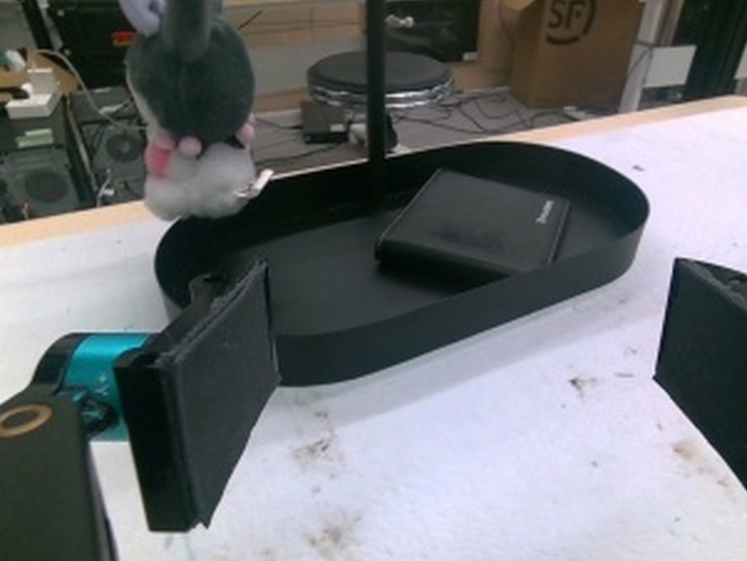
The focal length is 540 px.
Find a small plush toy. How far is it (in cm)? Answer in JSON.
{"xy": [189, 78], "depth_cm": 25.0}
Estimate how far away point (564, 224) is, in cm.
34.9
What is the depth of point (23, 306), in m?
0.28
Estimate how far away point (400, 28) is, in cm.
256.4
